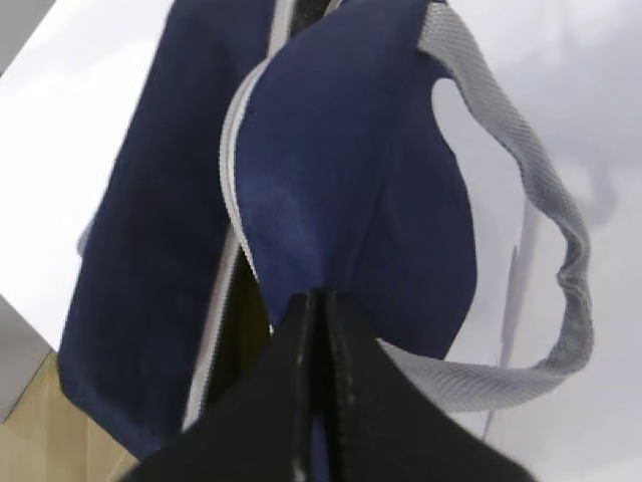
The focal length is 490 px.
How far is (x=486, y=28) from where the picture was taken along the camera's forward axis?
0.413 m

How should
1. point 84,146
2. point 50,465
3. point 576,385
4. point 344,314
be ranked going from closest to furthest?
point 344,314 → point 576,385 → point 84,146 → point 50,465

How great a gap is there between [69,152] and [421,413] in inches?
21.79

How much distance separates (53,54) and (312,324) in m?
0.637

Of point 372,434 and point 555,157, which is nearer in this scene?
point 372,434

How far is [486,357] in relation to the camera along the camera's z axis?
333mm

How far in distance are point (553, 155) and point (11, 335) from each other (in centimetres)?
138.9

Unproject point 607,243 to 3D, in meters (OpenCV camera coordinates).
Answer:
(0.188, 0.014, 0.329)

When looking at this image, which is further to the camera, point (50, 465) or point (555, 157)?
point (50, 465)

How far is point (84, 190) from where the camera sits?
506 millimetres

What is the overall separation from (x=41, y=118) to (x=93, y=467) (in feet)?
3.517

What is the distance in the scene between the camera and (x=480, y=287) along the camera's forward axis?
0.349 metres

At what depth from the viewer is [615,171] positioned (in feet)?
1.121

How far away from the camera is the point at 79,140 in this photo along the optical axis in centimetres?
53.3

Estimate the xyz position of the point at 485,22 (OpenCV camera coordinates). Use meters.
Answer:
(0.136, -0.168, 0.416)

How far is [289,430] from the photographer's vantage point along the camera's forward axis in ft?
0.217

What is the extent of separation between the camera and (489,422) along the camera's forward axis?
320mm

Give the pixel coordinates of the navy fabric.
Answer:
[341, 181]
